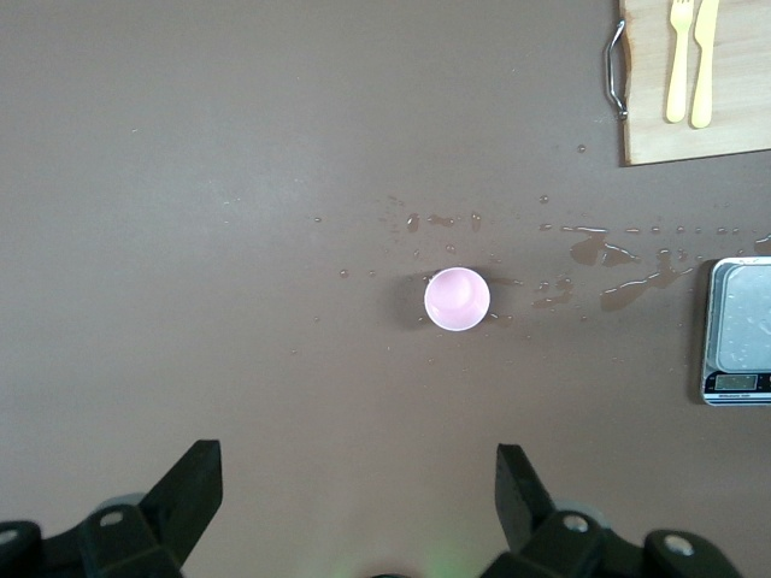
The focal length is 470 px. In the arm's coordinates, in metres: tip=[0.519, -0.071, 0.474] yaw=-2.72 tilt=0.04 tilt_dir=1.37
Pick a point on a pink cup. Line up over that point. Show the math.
Pink cup: at (458, 299)
Going straight down, the gripper lands at: (391, 296)
Gap right in the picture ≈ 0.086 m
Gap up in the picture ≈ 0.001 m
Picture right, in the arm's axes = (cos(yaw), sin(yaw)) = (cos(-2.72), sin(-2.72)) = (-0.912, -0.409)
Picture up, in the arm's axes = (-sin(yaw), cos(yaw)) = (0.409, -0.912)
Move = gap right × picture right + gap up × picture up = 0.086 × (-0.912, -0.409) + 0.001 × (0.409, -0.912) = (-0.078, -0.036) m
New position = tip + move = (0.519, -0.071) + (-0.078, -0.036) = (0.441, -0.107) m
Distance to move = √((-0.078)² + (-0.036)²) = 0.086 m
Lined up already (within 0.02 m)? 0.086 ≥ 0.02, so no
